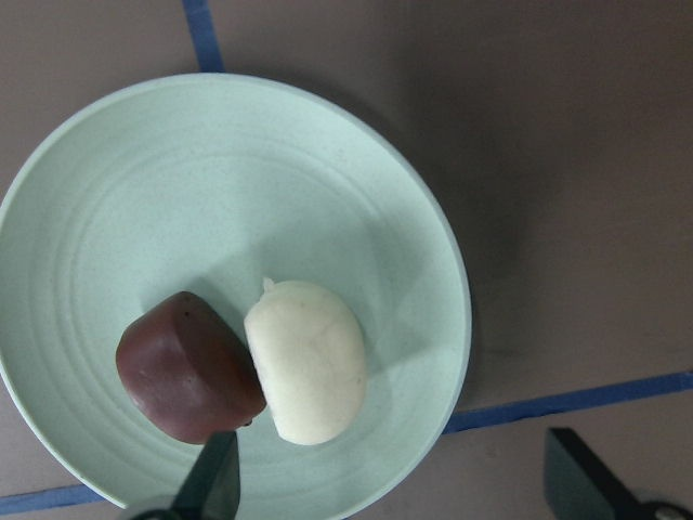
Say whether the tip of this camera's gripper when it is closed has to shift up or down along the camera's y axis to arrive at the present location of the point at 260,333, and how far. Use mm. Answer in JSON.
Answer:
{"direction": "up", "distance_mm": 31}

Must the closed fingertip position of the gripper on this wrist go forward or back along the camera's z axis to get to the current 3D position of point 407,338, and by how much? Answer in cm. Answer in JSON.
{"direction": "forward", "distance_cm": 6.2}

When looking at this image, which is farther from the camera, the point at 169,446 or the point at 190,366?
the point at 169,446

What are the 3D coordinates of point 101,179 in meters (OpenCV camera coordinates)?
(-0.104, -0.033, 0.209)

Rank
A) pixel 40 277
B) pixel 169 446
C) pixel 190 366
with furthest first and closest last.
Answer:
pixel 169 446 > pixel 40 277 > pixel 190 366

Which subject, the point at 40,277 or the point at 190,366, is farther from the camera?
the point at 40,277

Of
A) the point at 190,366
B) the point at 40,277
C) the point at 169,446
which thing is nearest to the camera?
the point at 190,366

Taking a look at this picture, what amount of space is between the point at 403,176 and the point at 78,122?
0.402 ft

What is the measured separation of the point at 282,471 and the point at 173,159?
151 millimetres

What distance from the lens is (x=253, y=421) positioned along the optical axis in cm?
23.7

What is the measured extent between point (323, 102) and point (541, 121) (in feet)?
0.30

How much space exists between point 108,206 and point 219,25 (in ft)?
0.29

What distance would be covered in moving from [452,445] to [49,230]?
0.20 m

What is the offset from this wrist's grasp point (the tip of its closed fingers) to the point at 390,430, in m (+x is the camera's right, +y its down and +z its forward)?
(0.006, 0.019, 0.065)

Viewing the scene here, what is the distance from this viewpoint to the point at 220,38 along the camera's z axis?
203mm

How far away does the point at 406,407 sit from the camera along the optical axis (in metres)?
0.22

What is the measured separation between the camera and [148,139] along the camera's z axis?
20.3 cm

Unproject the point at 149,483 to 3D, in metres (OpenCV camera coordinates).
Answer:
(-0.093, 0.104, 0.231)

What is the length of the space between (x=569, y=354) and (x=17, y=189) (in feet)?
0.79

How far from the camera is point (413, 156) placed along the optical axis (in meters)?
0.21

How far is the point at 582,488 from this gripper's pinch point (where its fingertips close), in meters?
0.06

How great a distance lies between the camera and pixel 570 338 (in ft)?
0.74

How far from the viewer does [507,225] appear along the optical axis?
0.708 ft

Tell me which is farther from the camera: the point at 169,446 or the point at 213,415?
the point at 169,446

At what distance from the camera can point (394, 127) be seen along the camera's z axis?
0.683ft

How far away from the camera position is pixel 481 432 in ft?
0.78

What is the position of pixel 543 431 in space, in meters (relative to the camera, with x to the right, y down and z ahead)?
(0.091, 0.082, 0.237)
